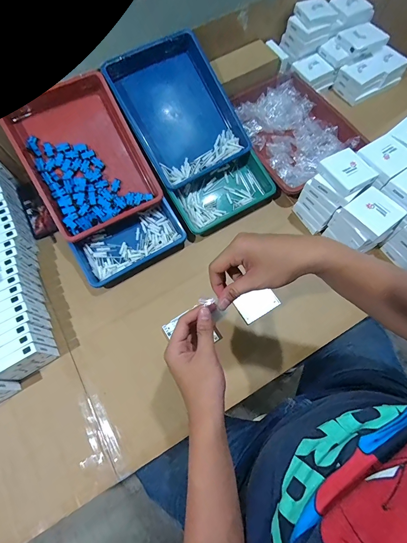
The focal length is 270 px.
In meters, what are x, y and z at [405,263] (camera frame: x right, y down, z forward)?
(0.431, -0.016, 0.585)

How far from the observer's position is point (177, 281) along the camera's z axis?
65.1cm

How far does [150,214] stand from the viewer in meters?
0.66

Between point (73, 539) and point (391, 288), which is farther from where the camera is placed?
point (73, 539)

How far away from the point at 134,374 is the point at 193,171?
478 mm

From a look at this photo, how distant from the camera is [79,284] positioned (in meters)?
0.63

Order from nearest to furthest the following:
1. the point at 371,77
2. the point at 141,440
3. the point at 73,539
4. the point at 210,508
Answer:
the point at 210,508, the point at 141,440, the point at 371,77, the point at 73,539

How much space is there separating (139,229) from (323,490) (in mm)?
562

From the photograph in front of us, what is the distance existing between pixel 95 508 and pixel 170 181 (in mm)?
1248

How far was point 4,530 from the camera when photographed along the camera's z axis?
18.11 inches

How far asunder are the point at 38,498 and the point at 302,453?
0.48m

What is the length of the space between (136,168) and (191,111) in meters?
0.20

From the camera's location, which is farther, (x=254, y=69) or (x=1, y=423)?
(x=254, y=69)

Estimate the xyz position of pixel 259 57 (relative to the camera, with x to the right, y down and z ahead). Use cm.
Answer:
(15.2, -58.1, 74.6)

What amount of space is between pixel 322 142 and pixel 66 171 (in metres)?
0.64

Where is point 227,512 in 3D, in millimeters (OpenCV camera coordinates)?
(27, 272, 310)

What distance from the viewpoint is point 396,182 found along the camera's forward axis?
1.741ft

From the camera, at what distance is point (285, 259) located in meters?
0.33

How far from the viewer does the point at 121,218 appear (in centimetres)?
63.2

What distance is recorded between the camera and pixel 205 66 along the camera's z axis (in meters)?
0.67

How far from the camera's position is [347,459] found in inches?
10.48

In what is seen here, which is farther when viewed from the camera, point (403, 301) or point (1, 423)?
point (1, 423)

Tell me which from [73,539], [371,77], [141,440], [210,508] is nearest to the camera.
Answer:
[210,508]
